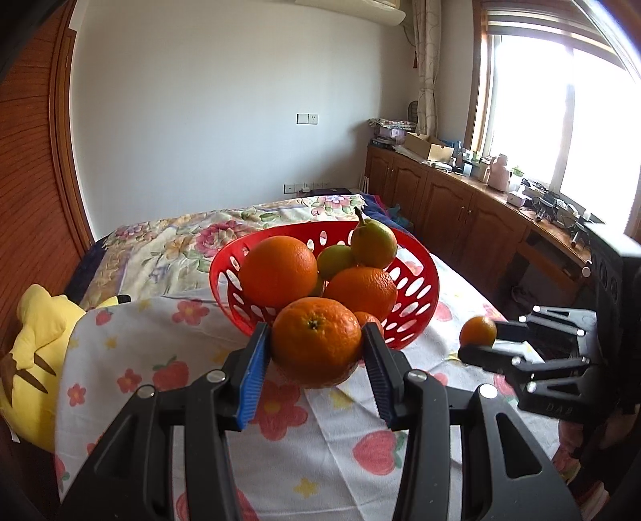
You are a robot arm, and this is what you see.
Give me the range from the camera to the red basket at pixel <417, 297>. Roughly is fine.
It's about 11 in away.

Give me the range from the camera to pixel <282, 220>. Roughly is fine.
It's about 44 in away.

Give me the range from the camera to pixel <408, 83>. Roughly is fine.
It's about 68 in away.

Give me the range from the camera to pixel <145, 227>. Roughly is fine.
It's about 38 in away.

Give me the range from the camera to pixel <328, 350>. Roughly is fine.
It's about 4 in away.

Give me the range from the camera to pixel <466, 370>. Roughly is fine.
It's about 10 in away.

